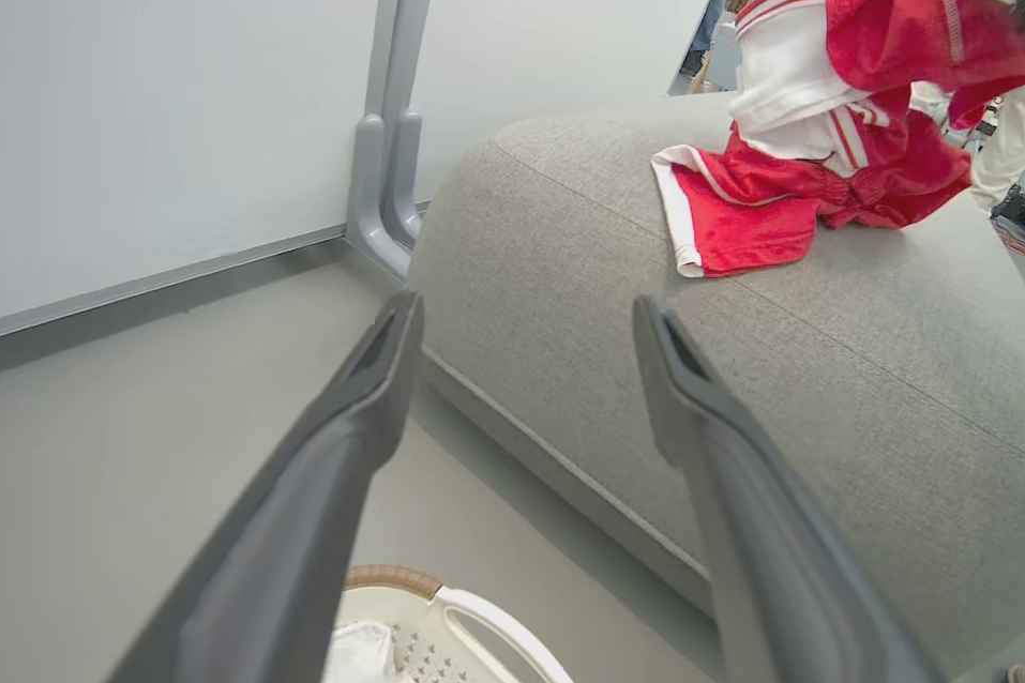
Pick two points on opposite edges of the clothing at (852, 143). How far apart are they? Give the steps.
Physical size ≈ 22.1 cm
Endpoints: (744, 9), (916, 221)
Apparent size = sqrt((916 - 744)^2 + (221 - 9)^2) = 273 px
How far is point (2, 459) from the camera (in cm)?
41.9
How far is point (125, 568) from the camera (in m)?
0.387
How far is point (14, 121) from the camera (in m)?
0.381
